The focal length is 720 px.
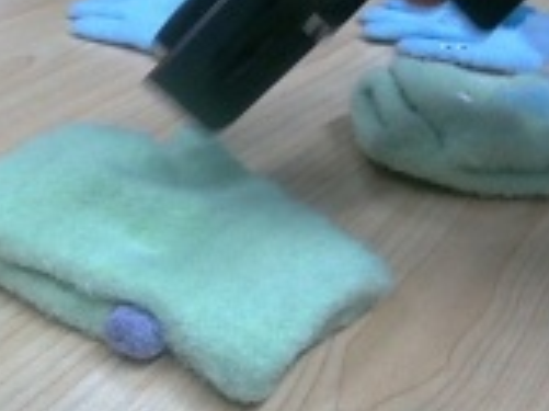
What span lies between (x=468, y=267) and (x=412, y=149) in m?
0.047

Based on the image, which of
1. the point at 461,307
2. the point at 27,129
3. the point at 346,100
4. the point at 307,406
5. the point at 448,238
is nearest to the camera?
the point at 307,406

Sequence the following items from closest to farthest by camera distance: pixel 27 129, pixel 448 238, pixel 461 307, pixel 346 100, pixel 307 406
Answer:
1. pixel 307 406
2. pixel 461 307
3. pixel 448 238
4. pixel 27 129
5. pixel 346 100

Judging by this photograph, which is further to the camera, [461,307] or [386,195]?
[386,195]

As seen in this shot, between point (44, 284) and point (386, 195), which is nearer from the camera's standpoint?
point (44, 284)

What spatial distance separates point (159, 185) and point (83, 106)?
102 millimetres

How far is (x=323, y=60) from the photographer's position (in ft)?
1.148

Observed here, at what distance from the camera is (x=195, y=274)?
7.07 inches

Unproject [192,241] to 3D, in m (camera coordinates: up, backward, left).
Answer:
(-0.010, -0.190, 0.022)

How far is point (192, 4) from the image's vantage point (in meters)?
0.208

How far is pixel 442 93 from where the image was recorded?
26.0 cm

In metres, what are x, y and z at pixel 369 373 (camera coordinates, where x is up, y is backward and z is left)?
(-0.041, -0.184, -0.022)

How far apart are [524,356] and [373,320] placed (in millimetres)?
38

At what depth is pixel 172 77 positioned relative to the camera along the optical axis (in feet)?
0.581

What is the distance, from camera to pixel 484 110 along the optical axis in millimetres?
255

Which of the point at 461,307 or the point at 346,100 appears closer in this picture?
the point at 461,307

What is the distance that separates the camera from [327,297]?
7.09 inches

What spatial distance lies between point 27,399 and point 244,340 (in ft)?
0.175

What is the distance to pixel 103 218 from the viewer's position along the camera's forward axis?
194 mm

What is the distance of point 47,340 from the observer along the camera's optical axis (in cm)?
18.0

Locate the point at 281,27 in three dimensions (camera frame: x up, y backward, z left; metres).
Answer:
(0.043, -0.173, -0.001)

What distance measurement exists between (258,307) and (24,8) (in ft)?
0.971
